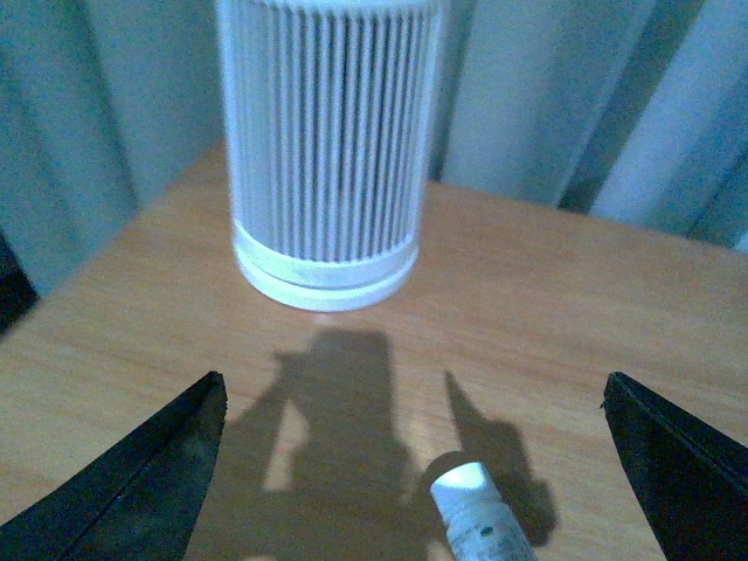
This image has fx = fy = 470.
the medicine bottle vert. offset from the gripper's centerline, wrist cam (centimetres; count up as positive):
-9
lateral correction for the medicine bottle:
right
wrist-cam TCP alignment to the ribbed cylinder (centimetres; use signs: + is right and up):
[-3, +2]
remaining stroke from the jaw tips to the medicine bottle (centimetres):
3
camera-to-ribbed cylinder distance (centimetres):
22
